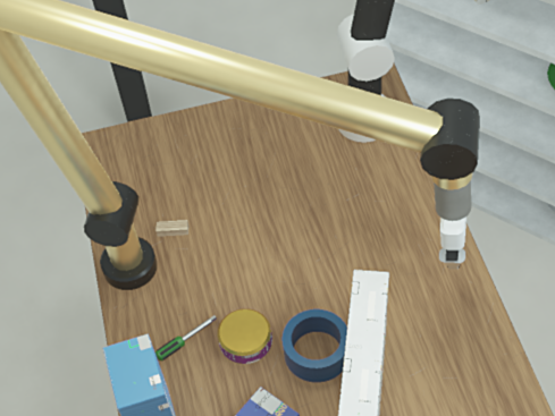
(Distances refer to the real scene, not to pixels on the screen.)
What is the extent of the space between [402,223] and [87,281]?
119.0 centimetres

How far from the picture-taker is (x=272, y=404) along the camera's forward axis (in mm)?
1417

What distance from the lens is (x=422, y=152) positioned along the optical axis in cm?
121.2

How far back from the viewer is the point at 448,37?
93.03 inches

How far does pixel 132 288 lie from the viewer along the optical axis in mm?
1587

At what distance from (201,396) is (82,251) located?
125.0 centimetres

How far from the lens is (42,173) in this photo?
9.221 ft

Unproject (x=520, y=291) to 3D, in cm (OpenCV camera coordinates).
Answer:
(61.8, 21.4, 246.0)

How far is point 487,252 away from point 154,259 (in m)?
1.21

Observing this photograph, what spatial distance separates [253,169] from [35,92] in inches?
21.73

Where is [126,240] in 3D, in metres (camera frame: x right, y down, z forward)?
(-0.235, 0.051, 1.482)

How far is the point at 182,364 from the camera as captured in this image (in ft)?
4.93

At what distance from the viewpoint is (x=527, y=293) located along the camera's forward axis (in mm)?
2457

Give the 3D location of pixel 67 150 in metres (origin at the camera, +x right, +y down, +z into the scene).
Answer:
(-0.296, -0.082, 1.346)

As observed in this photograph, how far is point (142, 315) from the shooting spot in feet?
5.13

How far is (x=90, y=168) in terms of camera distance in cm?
138.9
